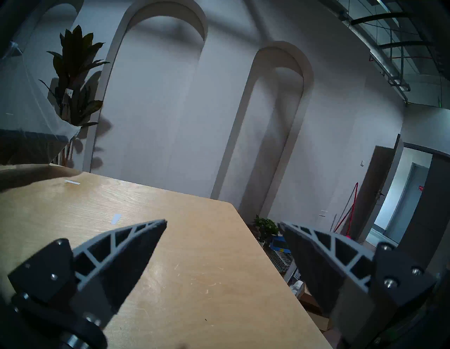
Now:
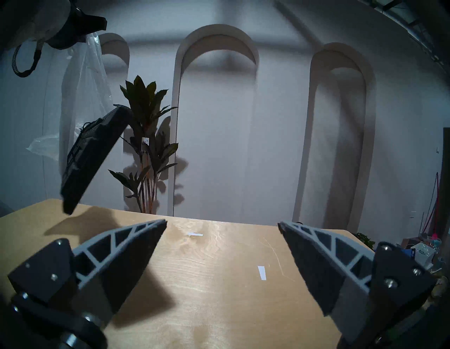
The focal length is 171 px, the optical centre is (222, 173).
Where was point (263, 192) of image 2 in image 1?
[186, 168]
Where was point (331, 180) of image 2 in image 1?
[251, 169]
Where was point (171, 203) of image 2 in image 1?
[88, 166]
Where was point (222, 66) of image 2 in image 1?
[170, 34]
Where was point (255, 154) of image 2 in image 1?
[183, 130]
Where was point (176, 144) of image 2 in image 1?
[100, 102]
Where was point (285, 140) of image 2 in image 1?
[215, 122]
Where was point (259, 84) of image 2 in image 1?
[201, 61]
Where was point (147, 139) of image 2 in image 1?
[71, 91]
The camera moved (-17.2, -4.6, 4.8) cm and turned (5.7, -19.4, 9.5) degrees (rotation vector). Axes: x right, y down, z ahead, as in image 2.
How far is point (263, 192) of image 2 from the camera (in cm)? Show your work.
Match in image 1: (186, 168)
Lens distortion: small
Corrected for the turn = (186, 168) rotated by (-5.7, 19.4, -9.5) degrees = (245, 186)
Parallax in x = 245 - 263 = -18 px
Pixels from centre = 245 - 222 = 23 px
Depth = (focal length × move right - pixels from centre × move ahead) / parallax = (171 × (-17.2) - 23 × 4.8) / (-18) = (-2941.2 - 110.4) / (-18) = -3051.6 / (-18) = 169.5 cm
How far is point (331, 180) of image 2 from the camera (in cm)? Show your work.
Match in image 1: (251, 169)
Lens distortion: too large to triangulate
Depth ≈ 182.4 cm
